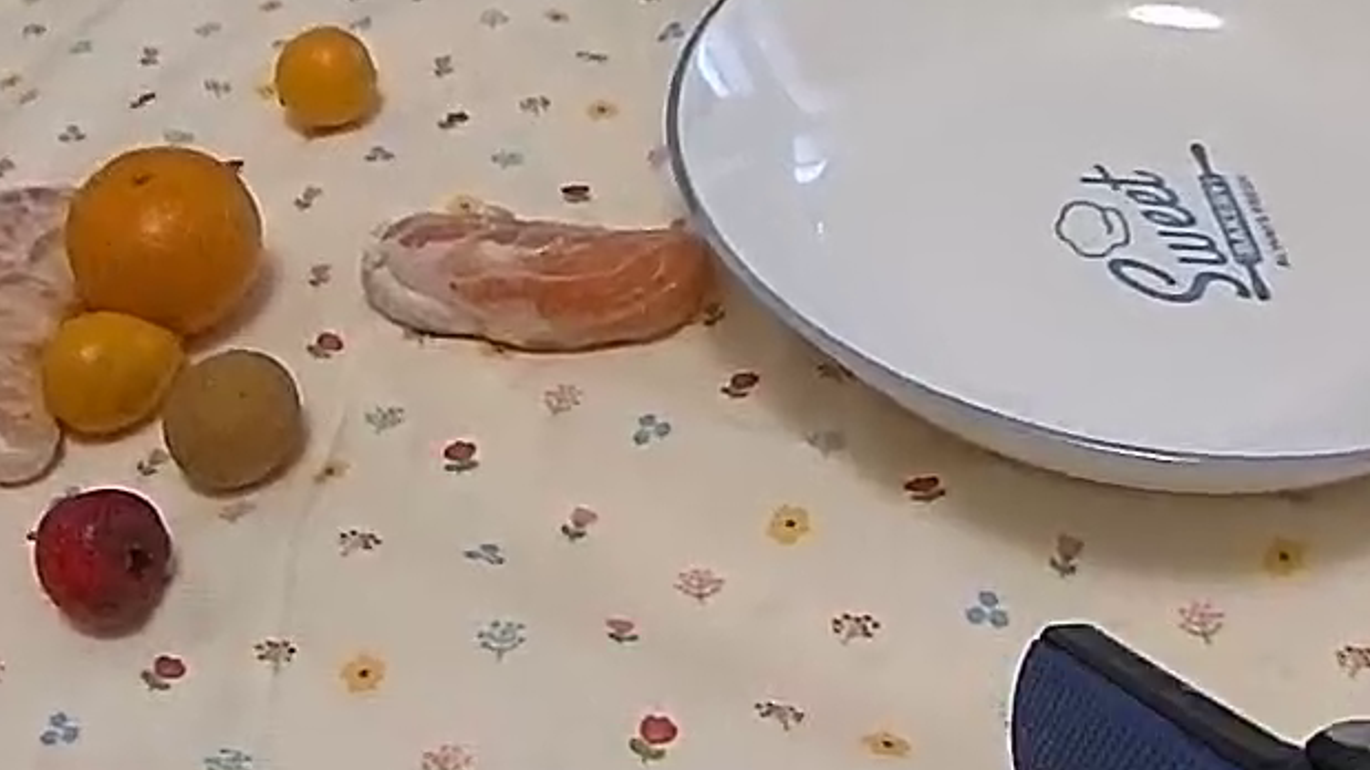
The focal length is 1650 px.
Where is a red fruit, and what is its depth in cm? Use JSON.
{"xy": [102, 549], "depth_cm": 28.4}
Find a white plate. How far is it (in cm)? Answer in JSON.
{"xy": [1149, 180], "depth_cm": 34.7}
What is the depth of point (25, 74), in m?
0.46
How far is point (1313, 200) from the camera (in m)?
0.33
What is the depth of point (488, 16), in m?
0.44
